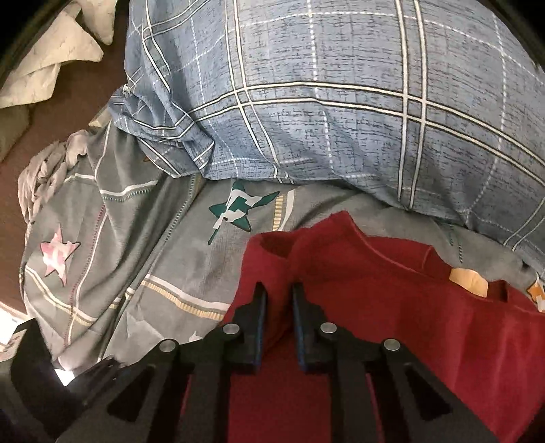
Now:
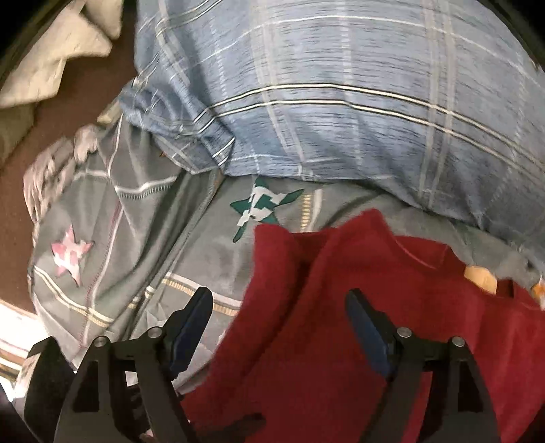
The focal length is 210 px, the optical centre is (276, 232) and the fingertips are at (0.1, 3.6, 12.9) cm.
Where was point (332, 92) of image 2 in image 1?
[301, 89]
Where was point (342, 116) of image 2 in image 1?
[311, 114]
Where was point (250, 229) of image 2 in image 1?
[222, 231]
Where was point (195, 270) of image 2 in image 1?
[171, 272]
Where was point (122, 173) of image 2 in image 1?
[107, 177]
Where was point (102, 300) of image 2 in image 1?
[85, 299]
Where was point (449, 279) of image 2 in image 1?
[432, 282]
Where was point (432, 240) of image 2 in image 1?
[414, 241]
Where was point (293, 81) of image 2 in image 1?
[263, 82]
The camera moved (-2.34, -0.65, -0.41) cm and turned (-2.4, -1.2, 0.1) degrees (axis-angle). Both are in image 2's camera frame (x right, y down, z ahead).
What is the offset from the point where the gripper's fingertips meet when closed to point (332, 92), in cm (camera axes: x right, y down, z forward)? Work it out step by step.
In image 1: (301, 89)
Lens distortion: too large to triangulate
Depth by eye ~ 13.9 cm
Right of the camera ~ 4.6 cm
Down from the camera ~ -11.5 cm
From the fingertips = (right, down, depth) - fingertips = (4.6, -11.5, 13.9) - (0.1, 3.6, 12.9) = (4.5, -15.1, 1.0) cm
If I closed now, would that point be between the fingertips? no
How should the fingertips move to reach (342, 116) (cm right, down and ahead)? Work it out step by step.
In image 1: (311, 114)
Lens distortion: too large to triangulate
Depth by eye ~ 15.1 cm
Right of the camera ~ 5.5 cm
Down from the camera ~ -9.7 cm
From the fingertips = (right, down, depth) - fingertips = (5.5, -9.7, 15.1) - (0.1, 3.6, 12.9) = (5.4, -13.3, 2.2) cm
If I closed now, would that point be between the fingertips? no
